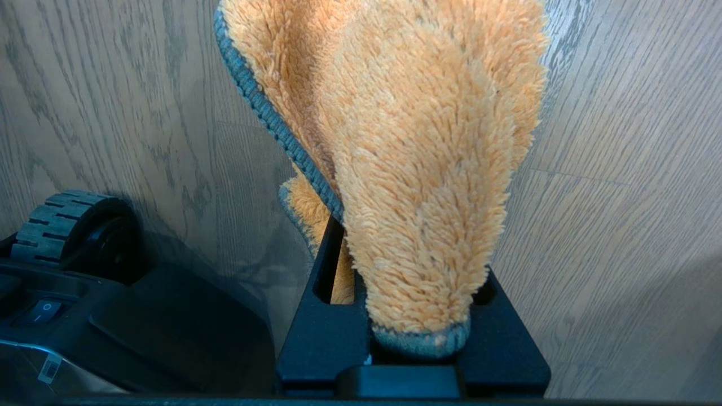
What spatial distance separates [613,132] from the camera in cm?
37.5

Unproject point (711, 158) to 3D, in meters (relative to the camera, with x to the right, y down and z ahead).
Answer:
(0.374, -0.049, 0.381)

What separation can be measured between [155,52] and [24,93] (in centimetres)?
17.5

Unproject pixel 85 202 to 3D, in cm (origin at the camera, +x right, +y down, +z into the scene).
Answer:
(-31.1, -0.2, 40.1)

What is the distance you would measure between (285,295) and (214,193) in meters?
0.17

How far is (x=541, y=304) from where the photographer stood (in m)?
0.48

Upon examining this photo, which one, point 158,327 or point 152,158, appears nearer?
point 158,327

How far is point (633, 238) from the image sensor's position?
42.7cm

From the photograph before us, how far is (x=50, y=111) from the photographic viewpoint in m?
0.42

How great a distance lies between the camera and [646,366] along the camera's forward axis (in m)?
0.51

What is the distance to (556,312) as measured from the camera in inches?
19.01

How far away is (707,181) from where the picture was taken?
392 mm

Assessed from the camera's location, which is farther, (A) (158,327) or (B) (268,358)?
(B) (268,358)

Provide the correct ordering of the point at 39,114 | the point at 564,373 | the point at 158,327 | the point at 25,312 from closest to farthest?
the point at 25,312, the point at 158,327, the point at 39,114, the point at 564,373

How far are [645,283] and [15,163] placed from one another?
82.0cm

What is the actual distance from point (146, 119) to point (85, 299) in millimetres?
207

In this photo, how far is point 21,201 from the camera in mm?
483

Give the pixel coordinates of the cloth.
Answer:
(417,141)
